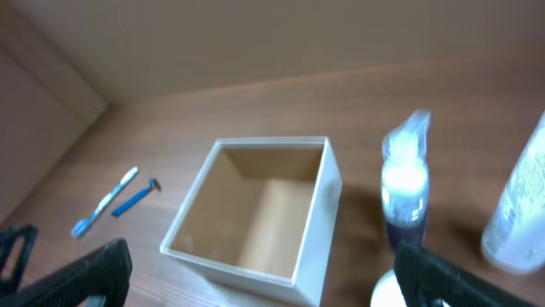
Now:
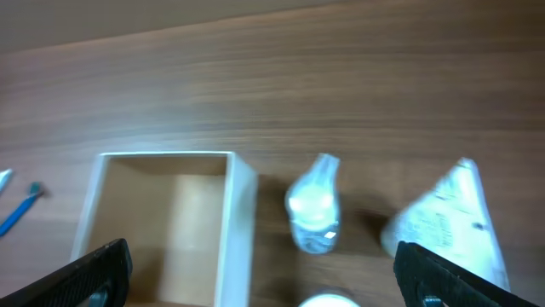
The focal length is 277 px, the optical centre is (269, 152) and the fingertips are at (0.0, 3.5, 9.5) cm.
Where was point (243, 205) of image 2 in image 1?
[329, 199]
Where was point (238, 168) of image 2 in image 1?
[330, 157]
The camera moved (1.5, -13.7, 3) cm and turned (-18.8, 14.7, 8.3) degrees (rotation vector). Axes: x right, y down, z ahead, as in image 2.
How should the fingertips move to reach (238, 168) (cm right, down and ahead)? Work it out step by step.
In image 1: (330, 157)
Lens distortion: small
Corrected for the turn = (330, 157) rotated by (18.8, -14.7, -8.3) degrees = (252, 60)
Disparity in y = 60 - 168 = -108 px
Pixels from centre = 60 - 152 = -92 px
Depth = (focal length × move down - pixels from centre × move ahead) / disparity = (277 × (-13.7) - (-92) × 3) / (-108) = (-3794.9 - (-276)) / (-108) = -3518.9 / (-108) = 32.6 cm
Right of the camera = (x - centre x) × depth / focal length = (238 - 269) × 32.6 / 277 = -3.6 cm
Down from the camera = (y - centre y) × depth / focal length = (168 - 152) × 32.6 / 277 = 1.9 cm
From the fingertips = (right, down, depth) - fingertips = (-3.6, 1.9, 32.6) - (0.0, 3.5, 9.5) = (-3.6, -1.6, 23.1) cm
Between the fingers? no
